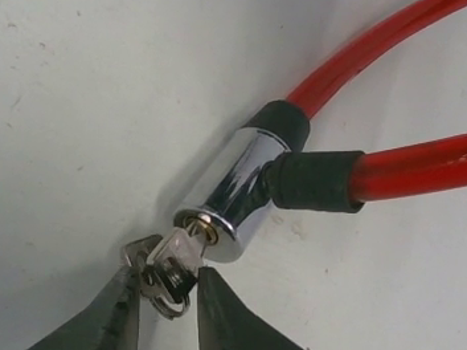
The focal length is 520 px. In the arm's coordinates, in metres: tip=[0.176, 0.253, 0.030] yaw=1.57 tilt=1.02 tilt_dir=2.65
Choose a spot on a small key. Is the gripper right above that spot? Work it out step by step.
Small key: pixel (179, 253)
Where the gripper would land: (169, 278)
Error right in the image ≈ 0.003 m
Error up in the image ≈ 0.007 m
Image right, in the arm's axes = (cos(yaw), sin(yaw)) = (cos(1.57), sin(1.57)) = (0.001, 1.000)
Image up, in the arm's axes = (-sin(yaw), cos(yaw)) = (-1.000, 0.001)
Move = error right · image right + error up · image up = 0.003 · (0.001, 1.000) + 0.007 · (-1.000, 0.001) = (-0.007, 0.003) m
Goal = tip + move = (0.176, 0.253) + (-0.007, 0.003) = (0.169, 0.256) m
Length of the move = √((-0.007)² + 0.003²) = 0.008 m
Lined up (within 0.02 m)? 0.008 < 0.02, so yes
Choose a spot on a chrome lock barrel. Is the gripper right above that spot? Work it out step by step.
Chrome lock barrel: pixel (236, 203)
Where the gripper would land: (169, 278)
Error right in the image ≈ 0.020 m
Error up in the image ≈ 0.022 m
Image right, in the arm's axes = (cos(yaw), sin(yaw)) = (cos(1.57), sin(1.57)) = (0.001, 1.000)
Image up, in the arm's axes = (-sin(yaw), cos(yaw)) = (-1.000, 0.001)
Move = error right · image right + error up · image up = 0.020 · (0.001, 1.000) + 0.022 · (-1.000, 0.001) = (-0.022, 0.020) m
Goal = tip + move = (0.176, 0.253) + (-0.022, 0.020) = (0.154, 0.273) m
Length of the move = √((-0.022)² + 0.020²) = 0.030 m
Lined up (within 0.02 m)? 0.030 ≥ 0.02, so no
